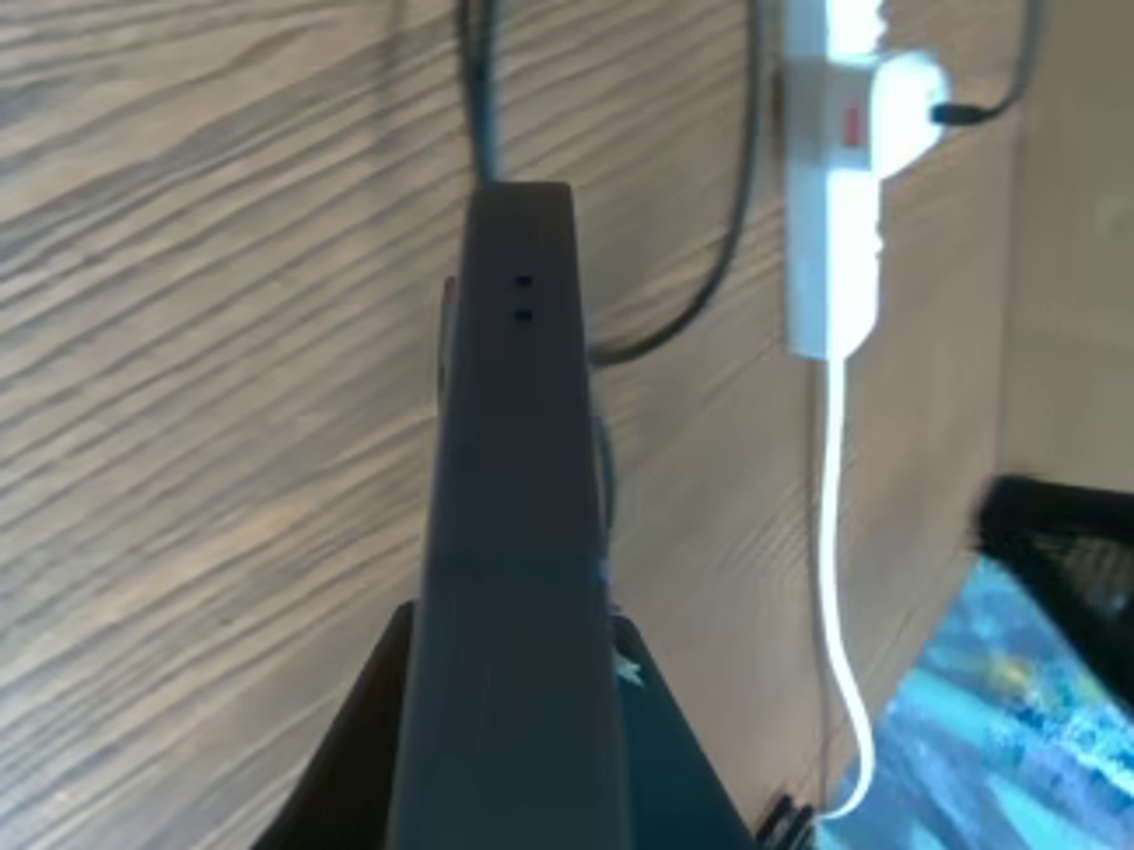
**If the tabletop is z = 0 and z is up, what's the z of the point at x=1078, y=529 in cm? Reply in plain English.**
Its height is 17.8 cm.

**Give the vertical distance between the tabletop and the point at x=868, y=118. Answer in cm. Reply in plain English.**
Its height is 4.7 cm.

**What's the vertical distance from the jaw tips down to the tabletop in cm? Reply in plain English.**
I'd estimate 17.5 cm.

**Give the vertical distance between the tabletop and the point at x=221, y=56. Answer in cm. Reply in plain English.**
It's 0.0 cm up.

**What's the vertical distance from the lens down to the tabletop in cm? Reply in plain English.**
It's 22.7 cm up.

